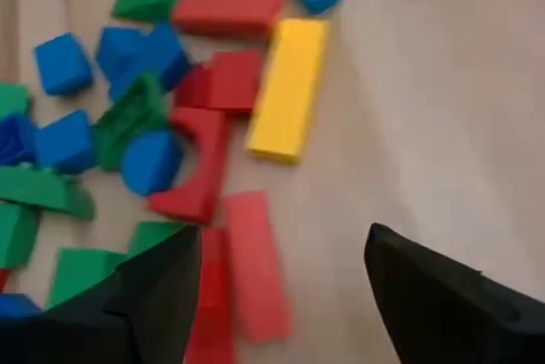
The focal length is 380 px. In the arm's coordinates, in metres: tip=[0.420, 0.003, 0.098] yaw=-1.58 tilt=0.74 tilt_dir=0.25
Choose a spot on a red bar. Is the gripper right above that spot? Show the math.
Red bar: pixel (257, 267)
Where the gripper would land: (315, 272)
Error right in the image ≈ -0.029 m
Error up in the image ≈ 0.003 m
Image right, in the arm's axes = (cos(yaw), sin(yaw)) = (cos(-1.58), sin(-1.58)) = (-0.009, -1.000)
Image up, in the arm's axes = (-sin(yaw), cos(yaw)) = (1.000, -0.009)
Move = error right × image right + error up × image up = -0.029 × (-0.009, -1.000) + 0.003 × (1.000, -0.009) = (0.003, 0.029) m
New position = tip + move = (0.420, 0.003) + (0.003, 0.029) = (0.423, 0.032) m
Length of the move = √(0.003² + 0.029²) = 0.029 m
Lined up (within 0.02 m)? 0.029 ≥ 0.02, so no
